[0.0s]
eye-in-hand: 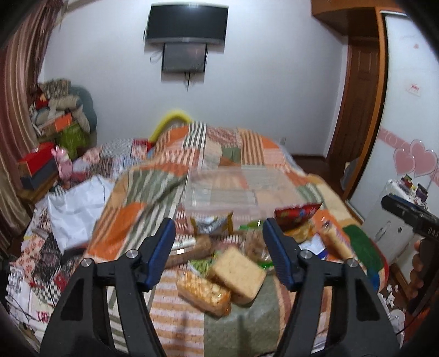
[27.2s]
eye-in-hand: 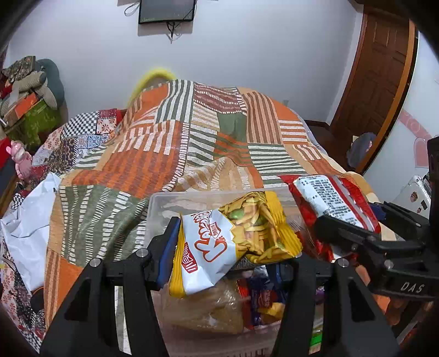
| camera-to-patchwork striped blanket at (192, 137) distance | 40.7 cm |
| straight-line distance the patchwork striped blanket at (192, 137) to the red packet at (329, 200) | 35.1 cm |
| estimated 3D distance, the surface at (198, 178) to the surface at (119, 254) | 18.4 cm |
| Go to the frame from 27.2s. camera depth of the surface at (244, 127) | 52.6 cm |
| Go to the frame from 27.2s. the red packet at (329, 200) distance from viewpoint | 11.8 cm |
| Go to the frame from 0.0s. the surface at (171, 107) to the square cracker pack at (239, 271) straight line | 160.6 cm |
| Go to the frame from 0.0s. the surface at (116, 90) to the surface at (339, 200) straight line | 185.1 cm |
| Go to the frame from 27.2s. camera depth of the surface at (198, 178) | 30.1 cm |
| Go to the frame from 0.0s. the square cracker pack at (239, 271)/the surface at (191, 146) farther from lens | the surface at (191, 146) |
